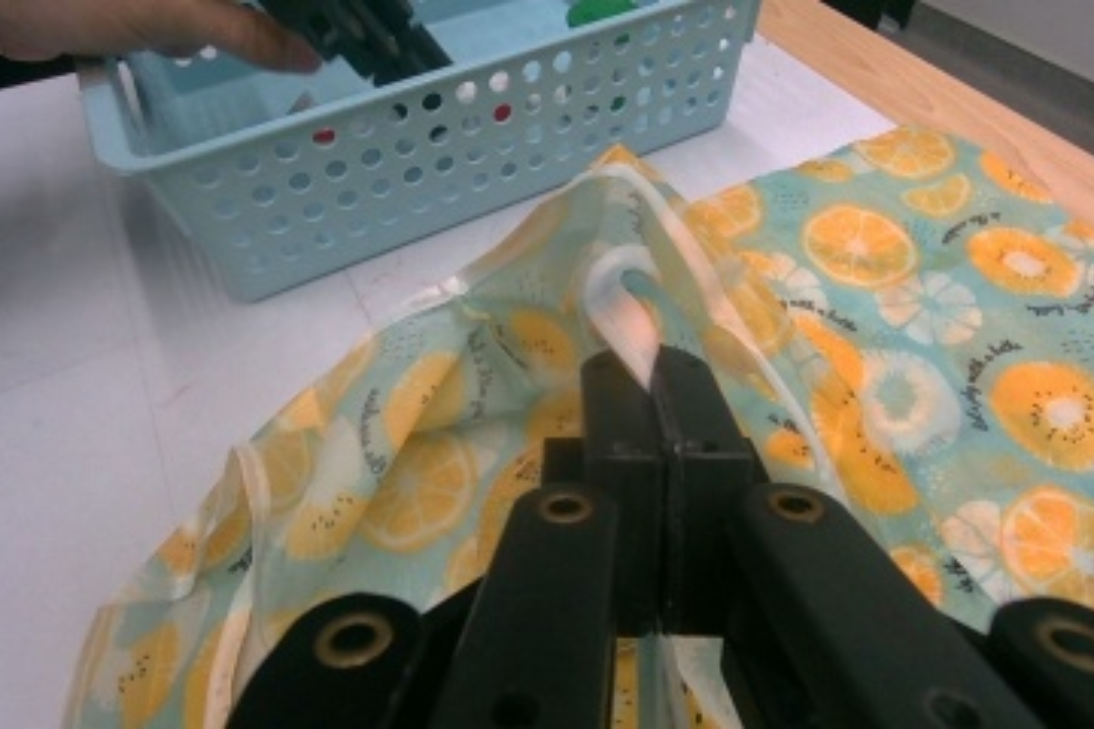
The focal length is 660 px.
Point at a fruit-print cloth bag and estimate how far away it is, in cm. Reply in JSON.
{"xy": [970, 375], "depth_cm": 25.5}
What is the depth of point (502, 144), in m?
0.296
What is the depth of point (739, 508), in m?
0.076
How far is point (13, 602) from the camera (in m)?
0.217
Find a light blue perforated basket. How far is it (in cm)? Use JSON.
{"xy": [305, 171], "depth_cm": 25.4}
